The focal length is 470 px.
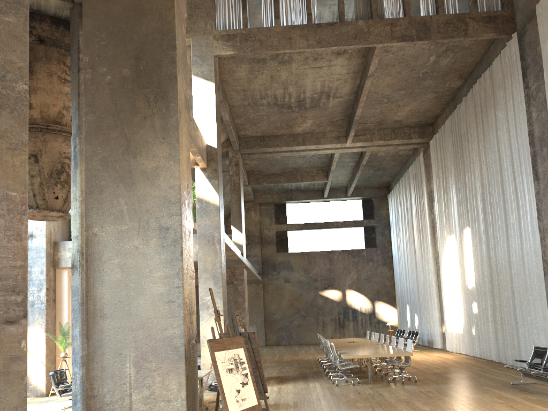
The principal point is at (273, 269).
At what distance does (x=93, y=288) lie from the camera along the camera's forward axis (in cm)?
514

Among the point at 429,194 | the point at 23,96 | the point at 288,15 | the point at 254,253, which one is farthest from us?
the point at 254,253

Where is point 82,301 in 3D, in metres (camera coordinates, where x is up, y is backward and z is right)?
(-0.43, -6.25, -2.55)

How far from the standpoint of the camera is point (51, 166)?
766cm

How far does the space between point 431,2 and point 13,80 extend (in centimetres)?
1194

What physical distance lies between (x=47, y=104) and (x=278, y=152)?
1391 centimetres

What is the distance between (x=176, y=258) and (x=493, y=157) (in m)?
11.7

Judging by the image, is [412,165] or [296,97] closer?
[296,97]

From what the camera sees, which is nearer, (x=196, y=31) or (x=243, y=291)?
(x=196, y=31)

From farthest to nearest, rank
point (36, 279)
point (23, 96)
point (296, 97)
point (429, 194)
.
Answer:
1. point (429, 194)
2. point (296, 97)
3. point (36, 279)
4. point (23, 96)

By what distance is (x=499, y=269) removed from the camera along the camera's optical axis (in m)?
13.6

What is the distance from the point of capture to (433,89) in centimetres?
1637

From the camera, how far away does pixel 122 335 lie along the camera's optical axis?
5073mm

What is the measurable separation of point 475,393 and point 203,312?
650 cm

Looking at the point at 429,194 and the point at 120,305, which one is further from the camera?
the point at 429,194

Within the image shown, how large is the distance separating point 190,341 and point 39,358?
8504 millimetres

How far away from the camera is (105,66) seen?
5387mm

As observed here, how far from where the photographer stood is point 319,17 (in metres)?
18.9

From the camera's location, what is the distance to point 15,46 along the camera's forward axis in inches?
188

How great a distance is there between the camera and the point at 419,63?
14.6 m

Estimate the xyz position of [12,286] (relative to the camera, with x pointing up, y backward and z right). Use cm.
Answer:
(-17, -452, -251)

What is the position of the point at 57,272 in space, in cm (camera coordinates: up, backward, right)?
(-10, -1272, -585)

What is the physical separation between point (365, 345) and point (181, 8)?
35.1ft
